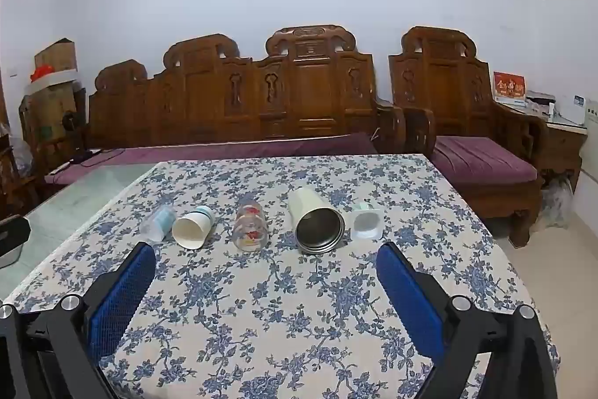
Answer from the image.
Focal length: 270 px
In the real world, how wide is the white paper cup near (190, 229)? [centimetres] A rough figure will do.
6 cm
